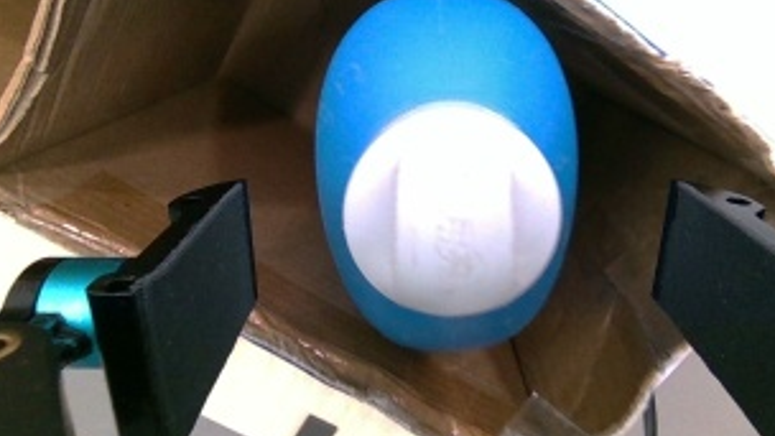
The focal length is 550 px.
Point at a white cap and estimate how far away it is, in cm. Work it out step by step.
Position in the image: (449, 195)
Edges: (377, 137), (526, 287)
Span in pixels = √((526 - 377)² + (287 - 137)²) = 211 px
Actual span ≈ 3.1 cm
Depth = focal length · actual span / span in pixels = 550 · 3.1 / 211 = 8.1 cm
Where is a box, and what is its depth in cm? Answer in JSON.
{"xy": [98, 77], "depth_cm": 13.5}
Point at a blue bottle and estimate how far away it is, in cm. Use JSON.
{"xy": [447, 133], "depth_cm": 7.4}
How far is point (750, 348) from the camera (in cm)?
7.8
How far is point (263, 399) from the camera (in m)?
0.340
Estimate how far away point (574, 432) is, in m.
0.138
